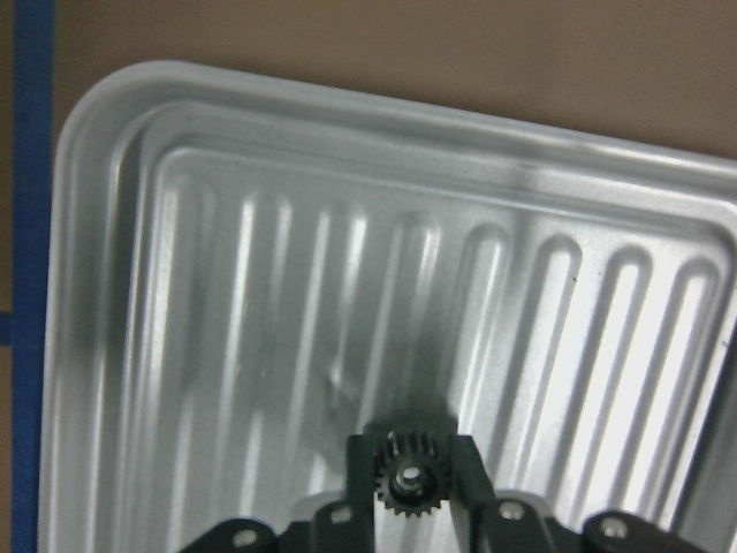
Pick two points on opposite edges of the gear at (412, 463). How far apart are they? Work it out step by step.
Real size ≈ 2.1 cm
Edges: (412, 431), (412, 513)
Size in the image = 513 − 431 = 82 px
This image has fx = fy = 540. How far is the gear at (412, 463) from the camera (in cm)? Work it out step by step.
Depth = focal length × real size / size in the image = 540 × 2.1 / 82 = 13.8 cm
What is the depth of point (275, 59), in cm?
13.7
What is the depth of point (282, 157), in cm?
14.1
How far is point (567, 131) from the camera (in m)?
0.138
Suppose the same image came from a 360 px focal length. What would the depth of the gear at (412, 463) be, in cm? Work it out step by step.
Depth = focal length × real size / size in the image = 360 × 2.1 / 82 = 9.2 cm
